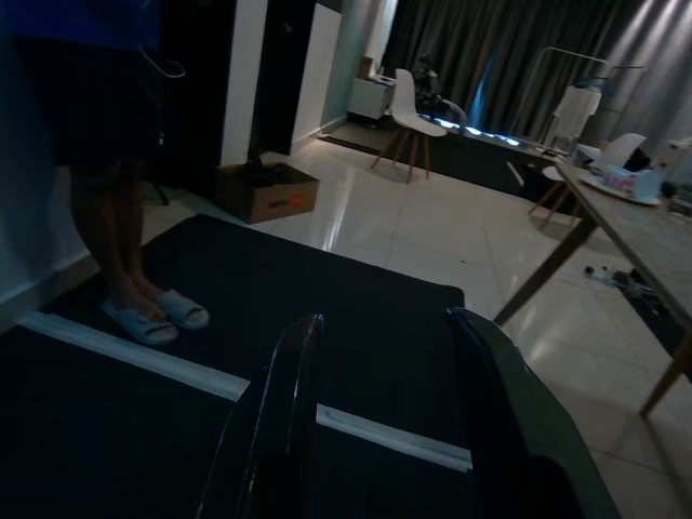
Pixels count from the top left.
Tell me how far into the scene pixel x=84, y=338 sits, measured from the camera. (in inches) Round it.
Around 45 in
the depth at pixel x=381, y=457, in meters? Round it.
Around 1.04 m
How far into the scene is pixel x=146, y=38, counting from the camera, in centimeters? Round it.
Around 104 cm
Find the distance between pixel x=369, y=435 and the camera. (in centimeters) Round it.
Around 109 cm
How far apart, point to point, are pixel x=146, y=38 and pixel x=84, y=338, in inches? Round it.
Around 30 in
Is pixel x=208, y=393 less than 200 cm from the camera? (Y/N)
Y
